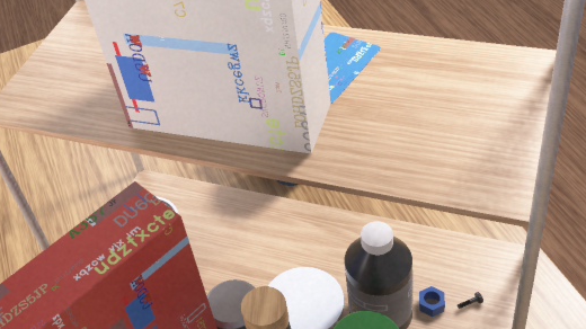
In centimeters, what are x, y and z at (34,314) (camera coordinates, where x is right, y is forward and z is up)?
(-16.9, 50.5, -9.8)

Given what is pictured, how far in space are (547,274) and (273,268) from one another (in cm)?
29.6

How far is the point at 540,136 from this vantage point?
62.0cm

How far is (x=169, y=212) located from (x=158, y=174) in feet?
1.557

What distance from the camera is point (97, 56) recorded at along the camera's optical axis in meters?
0.754

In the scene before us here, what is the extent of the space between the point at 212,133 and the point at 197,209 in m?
0.335

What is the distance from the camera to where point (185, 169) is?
1.029 metres

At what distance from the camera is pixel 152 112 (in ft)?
2.141

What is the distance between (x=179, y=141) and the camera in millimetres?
660

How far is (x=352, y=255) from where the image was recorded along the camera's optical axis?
2.533ft

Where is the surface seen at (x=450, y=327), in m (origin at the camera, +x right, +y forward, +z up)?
(0.161, 0.826, -0.167)

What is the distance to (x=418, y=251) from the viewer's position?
2.934ft

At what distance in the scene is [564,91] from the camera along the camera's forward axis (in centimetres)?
46.9

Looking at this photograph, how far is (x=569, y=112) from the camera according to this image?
7.709 feet

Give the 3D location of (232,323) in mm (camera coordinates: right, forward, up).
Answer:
(-54, 705, -143)
